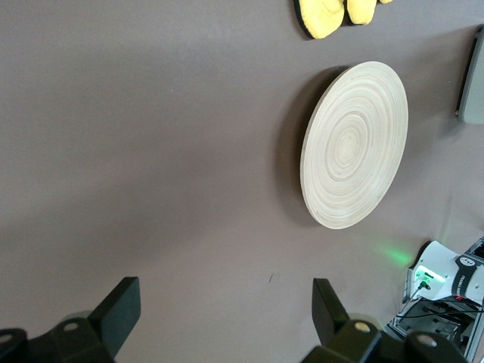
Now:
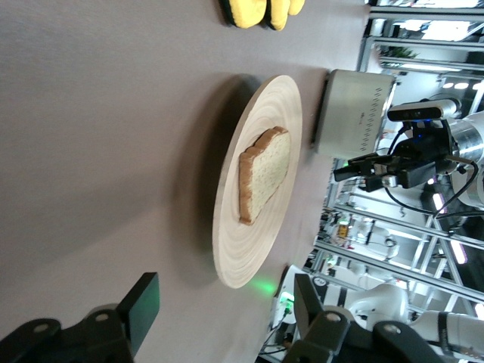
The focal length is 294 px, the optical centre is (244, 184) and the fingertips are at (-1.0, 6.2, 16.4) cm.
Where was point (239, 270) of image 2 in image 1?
[336, 217]
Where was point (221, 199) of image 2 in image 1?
[304, 158]
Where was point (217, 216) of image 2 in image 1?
[301, 170]
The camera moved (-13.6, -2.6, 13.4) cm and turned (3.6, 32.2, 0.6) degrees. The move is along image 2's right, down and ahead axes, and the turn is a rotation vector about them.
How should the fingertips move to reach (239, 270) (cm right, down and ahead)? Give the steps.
Same point in image 1: (336, 217)
Lens distortion: small
With the camera's turn undone = (336, 217) rotated by (-3.6, -32.2, -0.6) degrees = (167, 236)
Disparity in x = 167 - 239 = -72 px
Pixels from centre = 167 - 244 = -77 px
Depth = (focal length · move right - pixels from centre · move ahead) / disparity = (294 · (-13.6) - (-77) · 13.4) / (-72) = (-3998.4 - (-1031.8)) / (-72) = -2966.6 / (-72) = 41.2 cm
Right of the camera = (x - centre x) · depth / focal length = (239 - 244) · 41.2 / 294 = -0.7 cm
Down from the camera = (y - centre y) · depth / focal length = (270 - 184) · 41.2 / 294 = 12.1 cm
Offset = (right, down, depth) - fingertips = (-0.7, 12.1, 41.2) - (-1.0, 6.2, 16.4) = (0.3, 5.9, 24.8) cm
Between the fingers? no
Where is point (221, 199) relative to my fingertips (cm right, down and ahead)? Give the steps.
Same point in image 1: (304, 158)
Lens distortion: small
With the camera's turn undone = (304, 158) rotated by (-3.6, -32.2, -0.6) degrees = (133, 177)
Disparity in x = 133 - 221 = -88 px
Pixels from centre = 133 - 244 = -111 px
Depth = (focal length · move right - pixels from centre · move ahead) / disparity = (294 · (-13.6) - (-111) · 13.4) / (-88) = (-3998.4 - (-1487.4)) / (-88) = -2511 / (-88) = 28.5 cm
Right of the camera = (x - centre x) · depth / focal length = (221 - 244) · 28.5 / 294 = -2.2 cm
Down from the camera = (y - centre y) · depth / focal length = (199 - 184) · 28.5 / 294 = 1.5 cm
Offset = (right, down, depth) - fingertips = (-2.2, 1.5, 28.5) - (-1.0, 6.2, 16.4) = (-1.2, -4.7, 12.1) cm
Between the fingers? no
